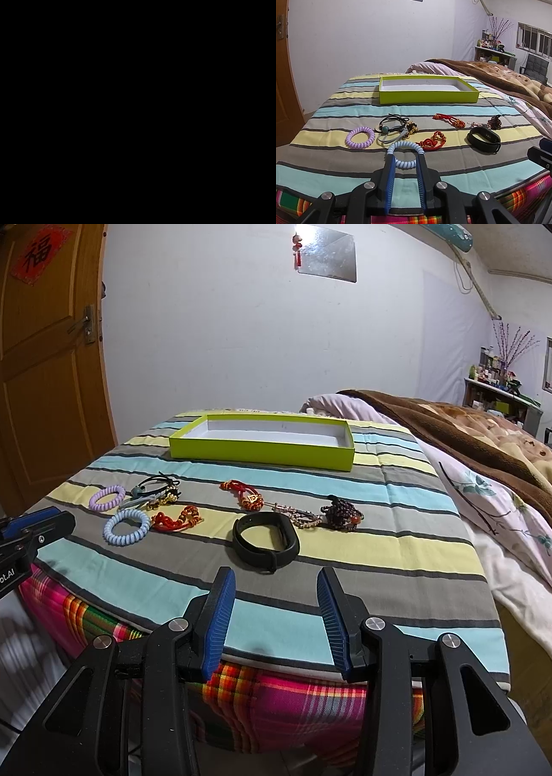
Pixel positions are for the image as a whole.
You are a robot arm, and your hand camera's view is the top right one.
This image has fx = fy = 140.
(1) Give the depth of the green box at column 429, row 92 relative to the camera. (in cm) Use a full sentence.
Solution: Relative to the camera, the green box at column 429, row 92 sits at a depth of 35.0cm.
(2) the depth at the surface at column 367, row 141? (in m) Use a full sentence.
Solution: The surface at column 367, row 141 lies at roughly 0.219m from the camera.
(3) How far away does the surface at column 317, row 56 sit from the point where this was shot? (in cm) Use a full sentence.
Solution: The distance between the lens and the surface at column 317, row 56 is 99.5cm.
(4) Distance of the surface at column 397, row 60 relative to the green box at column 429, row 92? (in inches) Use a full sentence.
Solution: The estimated distance from the surface at column 397, row 60 to the green box at column 429, row 92 is 51.4in.
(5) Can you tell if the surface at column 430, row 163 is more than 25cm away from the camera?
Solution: No.
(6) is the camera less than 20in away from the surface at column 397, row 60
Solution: No.
